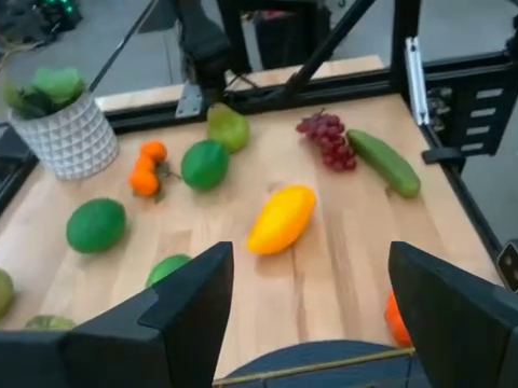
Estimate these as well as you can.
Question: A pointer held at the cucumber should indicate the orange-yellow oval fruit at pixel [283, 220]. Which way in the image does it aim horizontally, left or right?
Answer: left

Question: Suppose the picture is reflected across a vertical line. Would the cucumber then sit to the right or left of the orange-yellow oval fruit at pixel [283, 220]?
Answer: left

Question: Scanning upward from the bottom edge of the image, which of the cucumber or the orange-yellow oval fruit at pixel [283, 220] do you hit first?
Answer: the orange-yellow oval fruit

